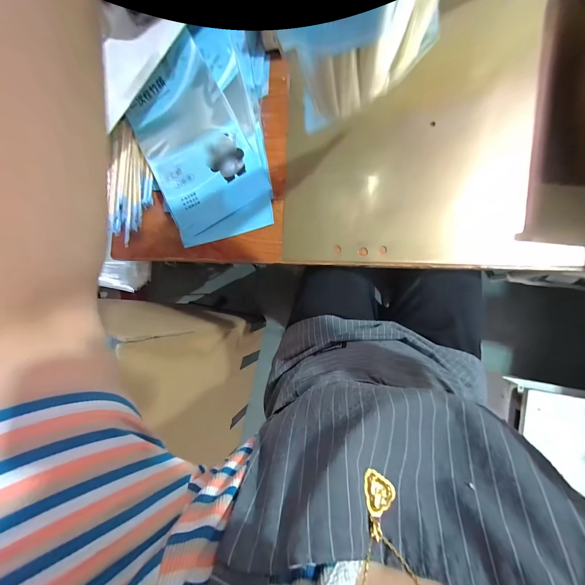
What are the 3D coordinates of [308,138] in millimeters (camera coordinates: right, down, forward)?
(30, -283, 466)

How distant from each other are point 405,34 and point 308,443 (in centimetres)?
46.5

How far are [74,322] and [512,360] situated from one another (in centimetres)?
117.0

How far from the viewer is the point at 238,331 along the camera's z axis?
738mm

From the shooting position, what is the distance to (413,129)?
52.5cm

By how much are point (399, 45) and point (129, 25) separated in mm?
484

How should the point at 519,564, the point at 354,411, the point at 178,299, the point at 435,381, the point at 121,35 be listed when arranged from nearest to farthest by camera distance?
1. the point at 519,564
2. the point at 354,411
3. the point at 435,381
4. the point at 121,35
5. the point at 178,299

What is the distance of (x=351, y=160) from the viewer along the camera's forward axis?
58.8cm

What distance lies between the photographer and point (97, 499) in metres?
0.130

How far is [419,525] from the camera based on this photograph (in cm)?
15.5

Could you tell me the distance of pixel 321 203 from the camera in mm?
634

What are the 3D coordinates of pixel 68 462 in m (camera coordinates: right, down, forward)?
(-0.110, 0.083, 0.125)

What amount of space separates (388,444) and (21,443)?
0.207 metres

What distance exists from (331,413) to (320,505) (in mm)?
70

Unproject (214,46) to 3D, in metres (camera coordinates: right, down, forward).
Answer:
(-0.148, -0.466, 0.481)

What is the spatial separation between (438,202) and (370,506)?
0.583m

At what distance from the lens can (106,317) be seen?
0.414 meters

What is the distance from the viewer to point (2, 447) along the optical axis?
0.113 m

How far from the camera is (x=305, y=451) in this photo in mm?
186

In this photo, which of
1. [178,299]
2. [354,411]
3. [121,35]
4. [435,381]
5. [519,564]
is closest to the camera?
[519,564]

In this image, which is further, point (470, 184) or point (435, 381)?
point (470, 184)

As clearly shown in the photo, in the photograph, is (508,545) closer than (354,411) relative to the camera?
Yes

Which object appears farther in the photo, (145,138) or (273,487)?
(145,138)
